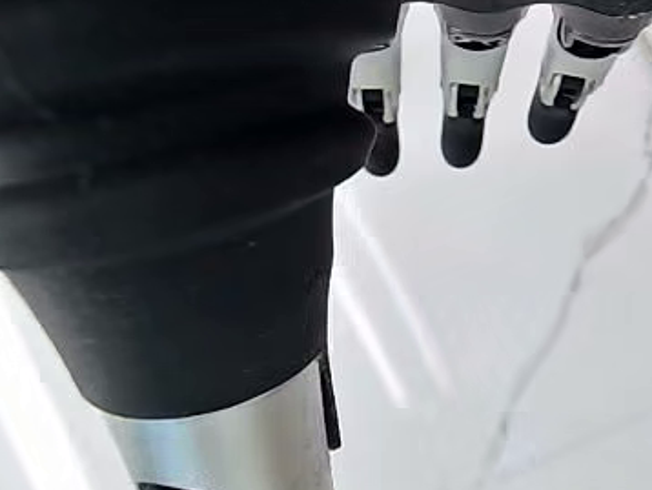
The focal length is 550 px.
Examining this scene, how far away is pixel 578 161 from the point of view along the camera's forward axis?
1.616 feet

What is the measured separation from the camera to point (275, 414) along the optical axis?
6.6 cm

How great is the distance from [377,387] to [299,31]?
0.518 meters

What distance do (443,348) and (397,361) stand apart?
1.87 inches

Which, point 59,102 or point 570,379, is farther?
point 570,379

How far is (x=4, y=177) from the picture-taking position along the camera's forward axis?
2.04 inches

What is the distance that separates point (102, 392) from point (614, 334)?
500 mm

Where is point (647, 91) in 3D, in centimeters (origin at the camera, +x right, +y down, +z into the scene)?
(28.6, -13.7, 47.0)

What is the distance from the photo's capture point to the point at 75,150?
0.049 metres

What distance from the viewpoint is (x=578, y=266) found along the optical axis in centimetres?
48.6

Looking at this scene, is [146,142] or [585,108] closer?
[146,142]

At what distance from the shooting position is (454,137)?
0.176 meters

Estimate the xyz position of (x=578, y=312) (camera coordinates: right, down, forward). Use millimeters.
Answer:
(233, 62, 483)

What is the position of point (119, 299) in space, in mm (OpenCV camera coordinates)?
(-20, 5, 56)

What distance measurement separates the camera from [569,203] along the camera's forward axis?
19.42 inches

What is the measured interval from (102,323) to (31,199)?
0.046 feet

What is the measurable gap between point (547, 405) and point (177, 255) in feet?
1.670

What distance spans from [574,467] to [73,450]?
0.445m

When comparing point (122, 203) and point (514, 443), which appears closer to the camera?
point (122, 203)

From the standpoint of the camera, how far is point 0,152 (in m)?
0.050

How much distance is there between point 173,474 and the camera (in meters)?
0.068
